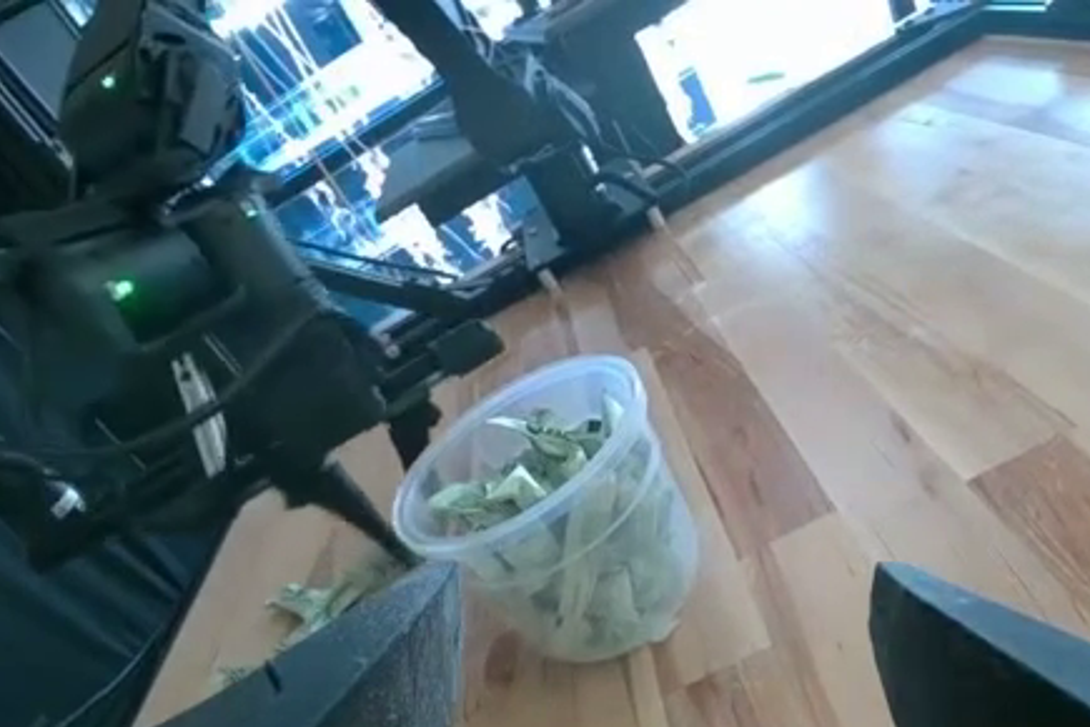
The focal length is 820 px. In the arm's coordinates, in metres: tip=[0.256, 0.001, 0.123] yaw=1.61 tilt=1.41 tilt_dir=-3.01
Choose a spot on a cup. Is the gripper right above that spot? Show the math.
Cup: at (547, 512)
Where the gripper would land: below the picture
Gap right in the picture ≈ -0.062 m
Gap up in the picture ≈ 0.128 m
Picture right, in the arm's axes = (cos(yaw), sin(yaw)) = (cos(1.61), sin(1.61)) = (-0.039, 0.999)
Picture up, in the arm's axes = (-sin(yaw), cos(yaw)) = (-0.999, -0.039)
Move = gap right × picture right + gap up × picture up = -0.062 × (-0.039, 0.999) + 0.128 × (-0.999, -0.039) = (-0.125, -0.067) m
Goal = tip + move = (0.256, 0.001) + (-0.125, -0.067) = (0.131, -0.066) m
Distance to move = √((-0.125)² + (-0.067)²) = 0.142 m
Lined up (within 0.02 m)? 0.142 ≥ 0.02, so no
